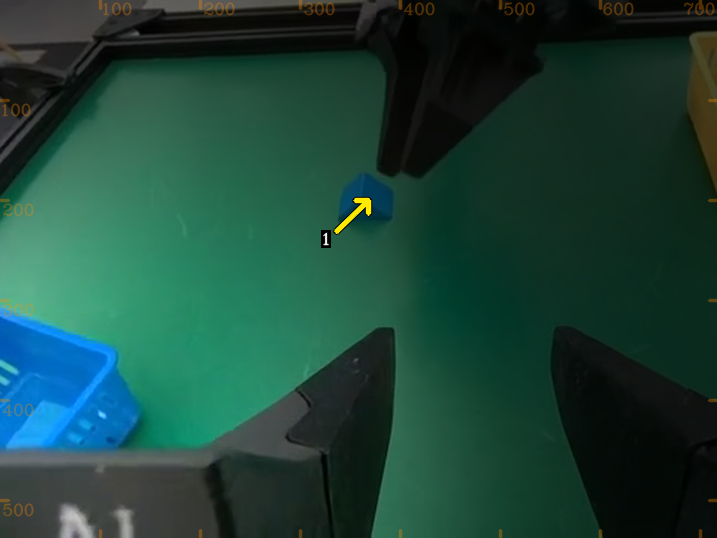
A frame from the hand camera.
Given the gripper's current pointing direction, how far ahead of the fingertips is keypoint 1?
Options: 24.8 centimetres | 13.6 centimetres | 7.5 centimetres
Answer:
24.8 centimetres
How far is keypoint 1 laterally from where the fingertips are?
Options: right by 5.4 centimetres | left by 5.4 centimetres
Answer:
left by 5.4 centimetres
